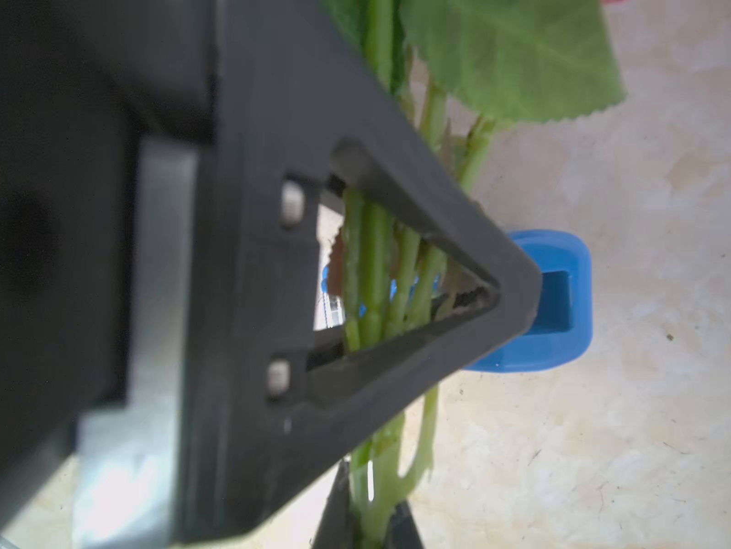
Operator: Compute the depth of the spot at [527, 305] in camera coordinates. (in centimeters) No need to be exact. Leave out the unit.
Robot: 7
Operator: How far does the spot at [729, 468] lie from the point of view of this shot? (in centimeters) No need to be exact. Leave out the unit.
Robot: 16
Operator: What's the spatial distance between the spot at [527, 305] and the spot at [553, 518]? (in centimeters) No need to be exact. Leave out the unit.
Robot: 18
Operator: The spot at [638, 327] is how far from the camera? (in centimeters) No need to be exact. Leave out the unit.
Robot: 16
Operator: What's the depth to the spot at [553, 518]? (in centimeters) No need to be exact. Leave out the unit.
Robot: 18
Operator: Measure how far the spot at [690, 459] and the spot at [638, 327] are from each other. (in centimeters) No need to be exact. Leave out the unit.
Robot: 8
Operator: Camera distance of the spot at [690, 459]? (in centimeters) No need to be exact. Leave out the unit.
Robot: 16
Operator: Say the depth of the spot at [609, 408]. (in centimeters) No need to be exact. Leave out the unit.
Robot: 17
